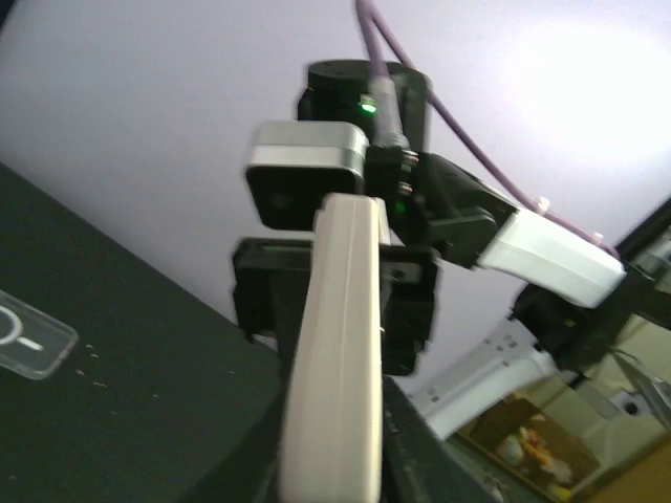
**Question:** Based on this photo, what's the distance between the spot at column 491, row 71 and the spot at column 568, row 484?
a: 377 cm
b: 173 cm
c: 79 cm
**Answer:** a: 377 cm

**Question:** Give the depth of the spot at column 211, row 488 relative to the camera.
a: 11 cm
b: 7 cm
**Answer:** b: 7 cm

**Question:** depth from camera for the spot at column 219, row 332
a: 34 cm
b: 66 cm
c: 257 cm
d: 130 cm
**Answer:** b: 66 cm

